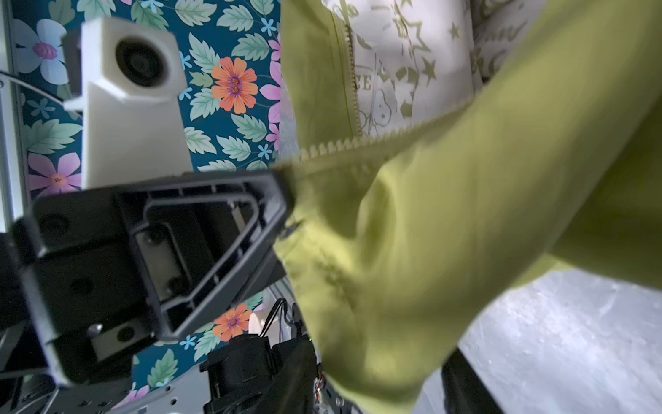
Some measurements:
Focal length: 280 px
Of the two, the spot at (101, 277) and the spot at (339, 193), the one nearest the camera is the spot at (339, 193).
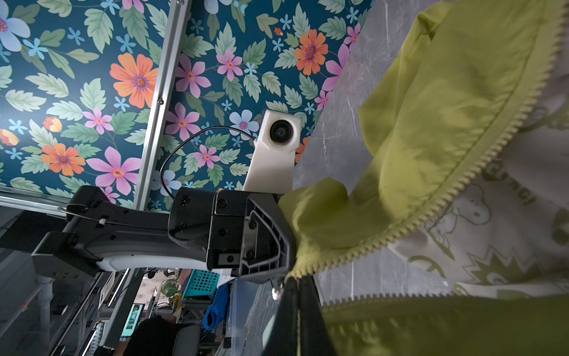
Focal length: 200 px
Of the two, the spot at (251, 309) and the spot at (209, 210), the one nearest the camera is the spot at (209, 210).
